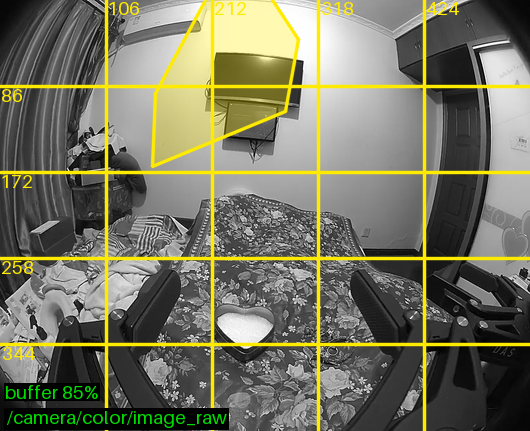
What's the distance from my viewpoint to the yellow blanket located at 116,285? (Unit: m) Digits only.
0.4
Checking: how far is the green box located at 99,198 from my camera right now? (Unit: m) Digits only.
1.2
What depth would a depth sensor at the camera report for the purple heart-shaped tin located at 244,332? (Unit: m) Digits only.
0.3
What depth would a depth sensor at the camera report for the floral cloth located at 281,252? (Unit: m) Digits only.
0.6
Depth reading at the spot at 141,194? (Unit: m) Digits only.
1.6
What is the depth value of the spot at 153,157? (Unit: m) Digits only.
1.5
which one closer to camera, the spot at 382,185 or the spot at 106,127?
spot at 106,127
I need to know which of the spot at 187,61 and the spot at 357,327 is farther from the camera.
spot at 187,61
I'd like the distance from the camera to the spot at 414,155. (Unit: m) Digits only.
1.7
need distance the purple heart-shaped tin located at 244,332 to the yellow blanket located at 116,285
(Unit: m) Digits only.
0.4
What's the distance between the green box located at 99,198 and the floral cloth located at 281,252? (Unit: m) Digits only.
1.4
